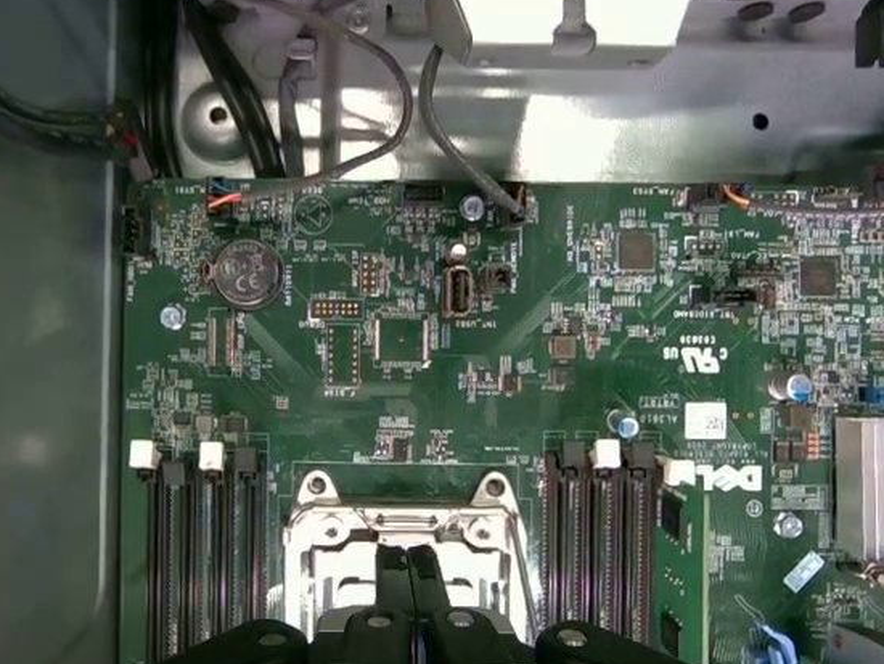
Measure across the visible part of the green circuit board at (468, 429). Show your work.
True size ≈ 22.5 cm
Edge pixels: (125, 426), (834, 433)
Apparent size = √((834 − 125)² + (433 − 426)²) = 709 px
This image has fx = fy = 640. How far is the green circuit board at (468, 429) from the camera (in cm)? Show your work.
Depth = focal length × true size ÷ apparent size = 640 × 22.5 ÷ 709 = 20.3 cm
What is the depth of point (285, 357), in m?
0.201
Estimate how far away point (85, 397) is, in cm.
18.5
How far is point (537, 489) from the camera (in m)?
0.199
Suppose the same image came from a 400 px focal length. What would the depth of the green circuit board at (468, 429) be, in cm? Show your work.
Depth = focal length × true size ÷ apparent size = 400 × 22.5 ÷ 709 = 12.7 cm
